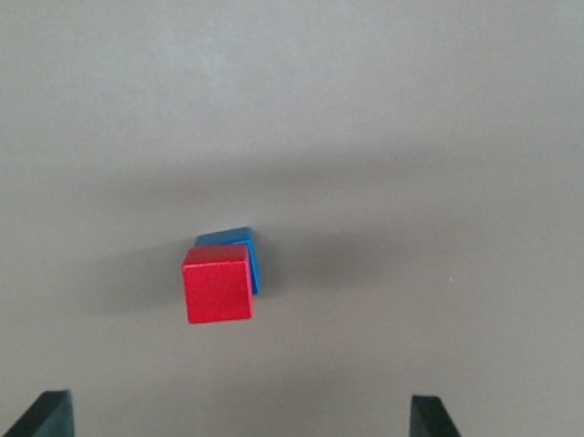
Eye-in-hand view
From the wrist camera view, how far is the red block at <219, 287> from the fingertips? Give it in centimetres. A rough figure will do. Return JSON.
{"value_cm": 27}

